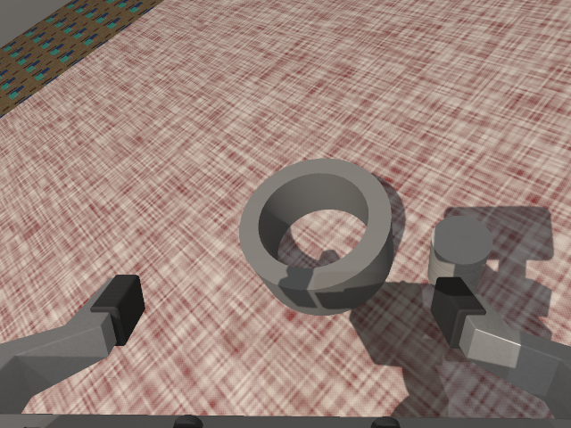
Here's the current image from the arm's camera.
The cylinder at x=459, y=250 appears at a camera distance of 207 mm.
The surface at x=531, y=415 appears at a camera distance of 199 mm.
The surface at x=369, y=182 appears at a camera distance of 252 mm.
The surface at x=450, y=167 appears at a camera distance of 298 mm.
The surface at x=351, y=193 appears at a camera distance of 271 mm.
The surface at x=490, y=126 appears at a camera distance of 310 mm.
